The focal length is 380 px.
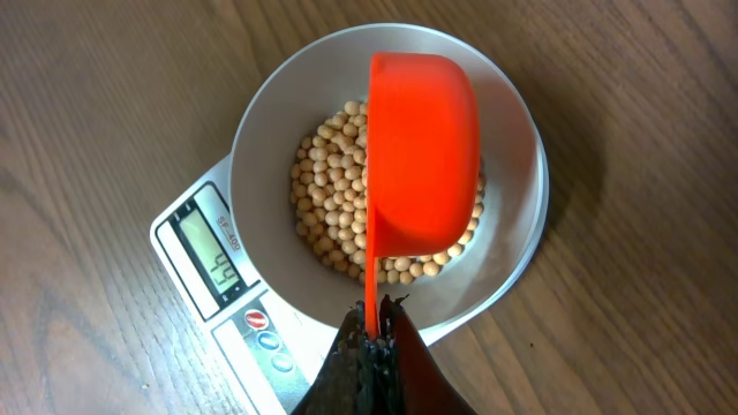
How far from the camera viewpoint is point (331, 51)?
0.15 meters

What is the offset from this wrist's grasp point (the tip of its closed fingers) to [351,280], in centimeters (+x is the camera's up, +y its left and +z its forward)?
(0.0, 0.6, 7.8)

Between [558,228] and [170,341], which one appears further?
[170,341]

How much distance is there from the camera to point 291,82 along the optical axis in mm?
152

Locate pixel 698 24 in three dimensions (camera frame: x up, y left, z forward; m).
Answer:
(0.096, -0.176, 0.197)

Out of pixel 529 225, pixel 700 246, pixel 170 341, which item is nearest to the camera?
pixel 529 225

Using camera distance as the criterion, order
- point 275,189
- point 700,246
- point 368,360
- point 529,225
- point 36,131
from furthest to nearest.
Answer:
1. point 36,131
2. point 700,246
3. point 275,189
4. point 529,225
5. point 368,360

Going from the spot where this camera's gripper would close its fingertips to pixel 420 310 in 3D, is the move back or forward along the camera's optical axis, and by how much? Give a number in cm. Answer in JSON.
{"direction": "forward", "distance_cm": 5.1}

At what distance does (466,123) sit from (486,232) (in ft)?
0.25

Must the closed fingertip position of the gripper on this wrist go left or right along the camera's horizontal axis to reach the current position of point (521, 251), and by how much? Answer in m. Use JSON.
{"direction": "right", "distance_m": 0.054}

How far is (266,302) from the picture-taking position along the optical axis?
8.36 inches

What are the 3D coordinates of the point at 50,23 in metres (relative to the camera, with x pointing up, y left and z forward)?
(0.135, 0.234, 0.276)

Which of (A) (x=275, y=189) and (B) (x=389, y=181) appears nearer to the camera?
(B) (x=389, y=181)

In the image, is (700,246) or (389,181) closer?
(389,181)

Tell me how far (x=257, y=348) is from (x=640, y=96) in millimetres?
254

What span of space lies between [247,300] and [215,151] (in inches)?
3.88

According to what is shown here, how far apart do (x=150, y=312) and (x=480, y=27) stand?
27.7 centimetres

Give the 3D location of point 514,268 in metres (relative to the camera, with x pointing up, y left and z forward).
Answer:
(-0.022, -0.051, 0.128)

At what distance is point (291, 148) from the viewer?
172 millimetres

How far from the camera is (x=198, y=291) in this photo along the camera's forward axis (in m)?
0.23

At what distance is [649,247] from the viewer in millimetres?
195

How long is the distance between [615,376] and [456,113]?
0.18m

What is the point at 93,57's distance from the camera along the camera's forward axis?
0.873 ft

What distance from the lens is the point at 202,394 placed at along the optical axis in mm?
239

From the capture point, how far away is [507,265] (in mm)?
133

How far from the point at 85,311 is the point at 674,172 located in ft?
1.23

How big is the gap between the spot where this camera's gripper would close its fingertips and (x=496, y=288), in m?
0.06
